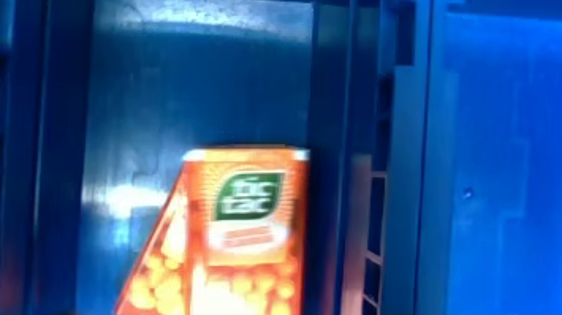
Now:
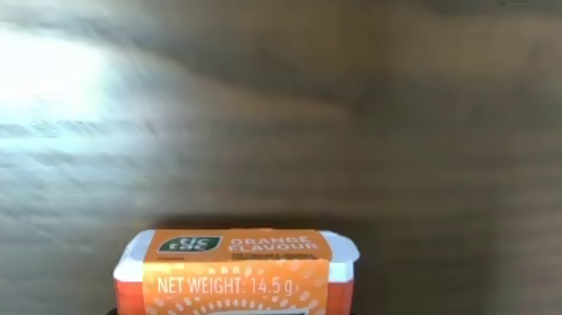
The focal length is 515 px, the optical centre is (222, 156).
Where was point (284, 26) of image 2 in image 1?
out of view
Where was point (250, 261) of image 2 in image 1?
moved
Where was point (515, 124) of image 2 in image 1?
out of view
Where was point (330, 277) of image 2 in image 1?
moved
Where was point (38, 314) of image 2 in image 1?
out of view
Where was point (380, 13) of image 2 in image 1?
out of view
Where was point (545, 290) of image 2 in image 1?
out of view
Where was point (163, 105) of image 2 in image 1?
out of view
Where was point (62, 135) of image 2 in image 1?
out of view
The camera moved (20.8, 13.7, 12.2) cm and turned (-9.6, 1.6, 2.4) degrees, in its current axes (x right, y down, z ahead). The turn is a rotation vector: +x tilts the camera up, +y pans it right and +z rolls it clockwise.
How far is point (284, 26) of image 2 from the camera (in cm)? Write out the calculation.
Match in image 1: out of view, so can't triangulate
Depth ≈ 9.9 cm
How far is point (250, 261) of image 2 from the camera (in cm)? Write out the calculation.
Match in image 1: it moved, so can't triangulate
Depth ≈ 7.8 cm
